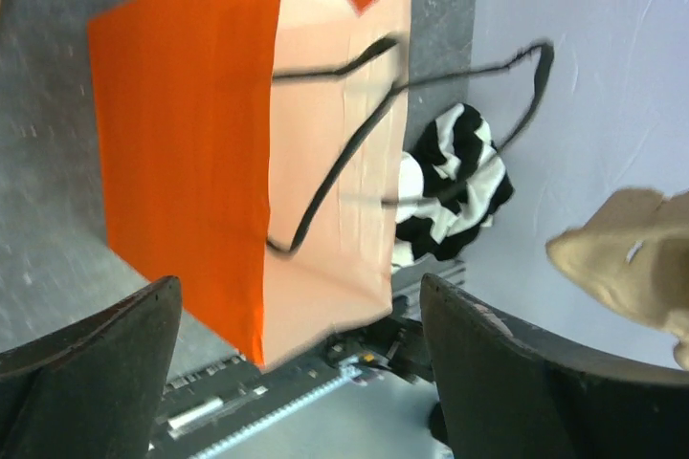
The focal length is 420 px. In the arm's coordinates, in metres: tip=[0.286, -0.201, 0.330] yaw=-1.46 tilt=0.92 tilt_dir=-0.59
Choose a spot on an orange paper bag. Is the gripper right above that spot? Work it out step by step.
Orange paper bag: pixel (222, 142)
Spot straight below the gripper: (82, 193)
Gap right in the picture ≈ 0.020 m
Gap up in the picture ≈ 0.048 m
Picture right, in the arm's axes = (cos(yaw), sin(yaw)) = (cos(-1.46), sin(-1.46)) = (0.111, -0.994)
Picture up, in the arm's axes = (-sin(yaw), cos(yaw)) = (0.994, 0.111)
Move = gap right * picture right + gap up * picture up = 0.020 * (0.111, -0.994) + 0.048 * (0.994, 0.111) = (0.050, -0.015) m
Target = tip + move = (0.286, -0.201) + (0.050, -0.015) = (0.336, -0.216) m
Length of the move = sqrt(0.050^2 + (-0.015)^2) = 0.052 m
Lined up (within 0.02 m)? 0.052 >= 0.02, so no
